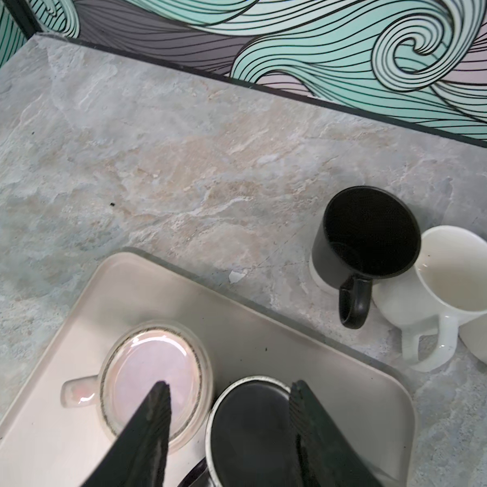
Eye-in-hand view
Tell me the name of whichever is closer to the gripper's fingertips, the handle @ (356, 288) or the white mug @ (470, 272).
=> the handle
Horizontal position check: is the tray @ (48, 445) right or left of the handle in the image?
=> left
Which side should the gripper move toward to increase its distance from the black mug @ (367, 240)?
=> left
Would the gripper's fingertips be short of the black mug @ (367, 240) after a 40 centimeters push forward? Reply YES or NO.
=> NO
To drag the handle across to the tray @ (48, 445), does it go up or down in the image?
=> down
